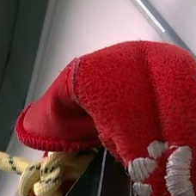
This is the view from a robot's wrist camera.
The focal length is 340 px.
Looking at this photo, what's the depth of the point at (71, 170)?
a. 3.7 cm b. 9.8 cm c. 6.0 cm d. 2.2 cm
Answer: b
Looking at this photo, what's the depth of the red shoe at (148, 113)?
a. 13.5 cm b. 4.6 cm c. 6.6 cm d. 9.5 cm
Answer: c
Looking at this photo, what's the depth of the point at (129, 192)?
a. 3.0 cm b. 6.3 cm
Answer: b
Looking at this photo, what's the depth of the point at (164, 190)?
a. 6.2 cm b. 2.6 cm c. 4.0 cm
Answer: a
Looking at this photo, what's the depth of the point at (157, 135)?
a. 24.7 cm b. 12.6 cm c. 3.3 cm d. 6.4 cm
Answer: d
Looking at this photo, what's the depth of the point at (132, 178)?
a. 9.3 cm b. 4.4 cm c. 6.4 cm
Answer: c
